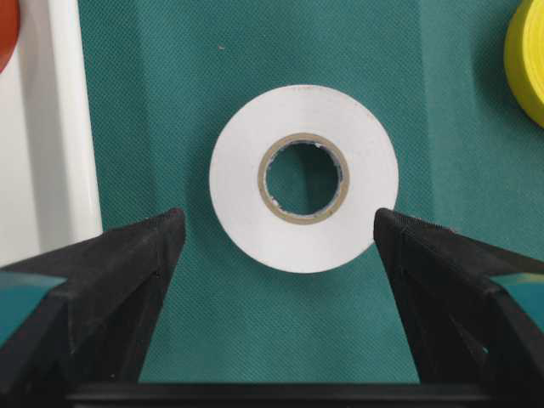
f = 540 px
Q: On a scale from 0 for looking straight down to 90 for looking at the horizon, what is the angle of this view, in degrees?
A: roughly 1°
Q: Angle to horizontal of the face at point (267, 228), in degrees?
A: roughly 1°
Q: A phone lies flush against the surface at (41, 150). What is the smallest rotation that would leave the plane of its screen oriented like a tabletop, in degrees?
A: roughly 1°
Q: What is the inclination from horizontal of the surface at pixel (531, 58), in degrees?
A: roughly 2°
